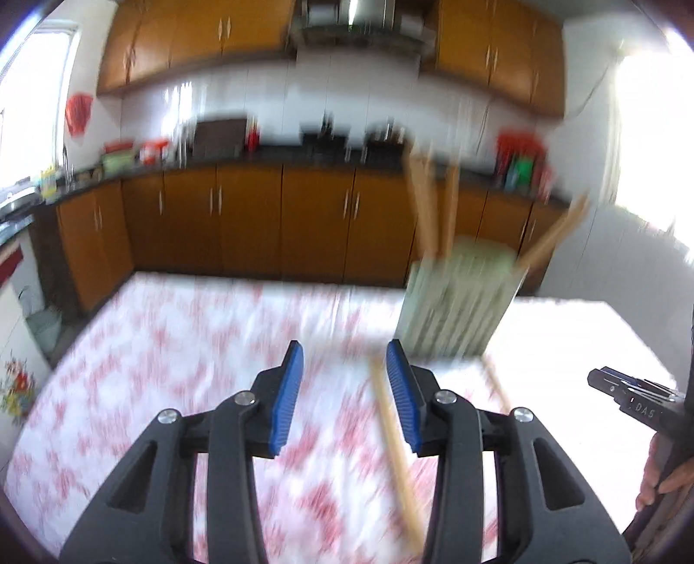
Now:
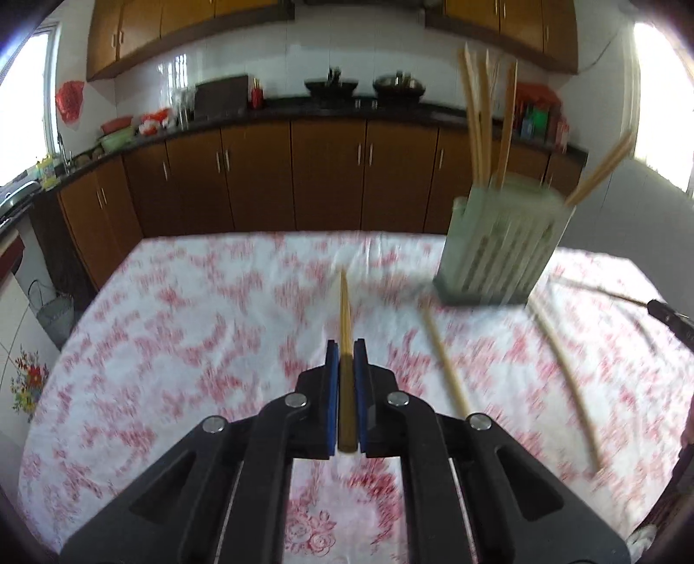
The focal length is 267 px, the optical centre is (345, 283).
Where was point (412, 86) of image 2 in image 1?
[400, 142]
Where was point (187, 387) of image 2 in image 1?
hidden
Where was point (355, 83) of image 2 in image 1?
[345, 137]
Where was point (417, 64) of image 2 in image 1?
[409, 111]
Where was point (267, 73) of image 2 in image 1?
[266, 112]
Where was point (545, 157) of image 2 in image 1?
[527, 207]
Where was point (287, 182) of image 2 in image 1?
[275, 228]
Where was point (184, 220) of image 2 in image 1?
[175, 254]
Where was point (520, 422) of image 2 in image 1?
hidden
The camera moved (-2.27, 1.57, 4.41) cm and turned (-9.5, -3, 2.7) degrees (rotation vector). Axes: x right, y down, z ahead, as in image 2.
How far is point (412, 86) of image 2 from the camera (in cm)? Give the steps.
In image 1: (400, 142)
Lens distortion: too large to triangulate
Estimated depth ≈ 114.1 cm
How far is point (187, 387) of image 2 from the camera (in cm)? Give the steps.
In image 1: hidden, so can't triangulate
Estimated depth ≈ 18.9 cm
